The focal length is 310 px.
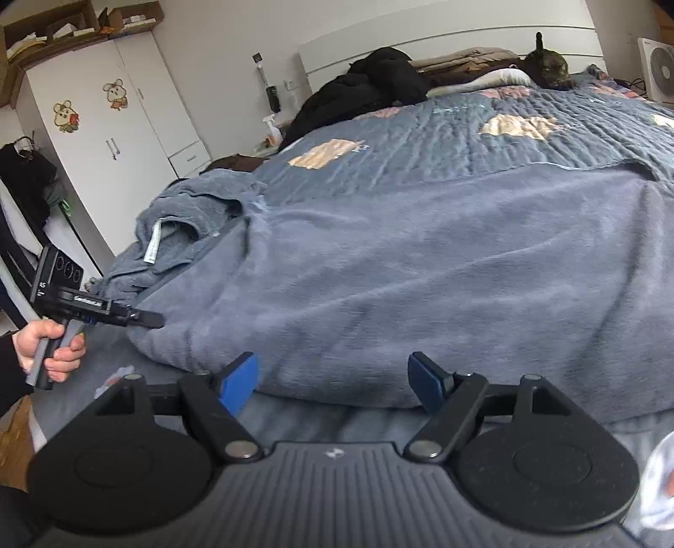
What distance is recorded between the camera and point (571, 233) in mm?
222

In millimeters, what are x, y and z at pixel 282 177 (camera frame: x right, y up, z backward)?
(-135, 273, -765)

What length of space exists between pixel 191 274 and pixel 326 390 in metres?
0.309

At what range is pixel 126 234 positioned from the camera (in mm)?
1674

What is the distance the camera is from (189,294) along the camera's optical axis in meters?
0.375

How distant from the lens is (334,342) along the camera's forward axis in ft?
0.734

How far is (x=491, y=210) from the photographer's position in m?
0.285

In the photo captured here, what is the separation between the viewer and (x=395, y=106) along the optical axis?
1.155 m

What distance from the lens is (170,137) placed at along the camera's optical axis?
1.913 metres

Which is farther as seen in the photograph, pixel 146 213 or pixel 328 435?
pixel 146 213

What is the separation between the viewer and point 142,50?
1540 millimetres

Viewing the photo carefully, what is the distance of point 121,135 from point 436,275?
7.267ft

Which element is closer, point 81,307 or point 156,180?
point 81,307

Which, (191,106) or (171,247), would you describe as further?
(191,106)

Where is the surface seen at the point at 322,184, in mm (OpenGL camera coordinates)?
(-24, 201, -610)

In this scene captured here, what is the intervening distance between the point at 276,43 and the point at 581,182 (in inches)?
77.05

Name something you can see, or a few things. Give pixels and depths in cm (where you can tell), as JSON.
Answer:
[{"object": "white label", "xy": [152, 244], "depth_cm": 49.5}, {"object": "fan", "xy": [657, 68]}, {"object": "white wardrobe", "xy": [118, 118], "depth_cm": 150.7}, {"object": "blue quilt", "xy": [463, 135], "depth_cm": 61.7}, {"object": "grey-blue fleece towel", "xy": [421, 274], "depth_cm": 25.2}, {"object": "cat", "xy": [547, 63], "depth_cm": 81.8}]

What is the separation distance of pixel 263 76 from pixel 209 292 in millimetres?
1927
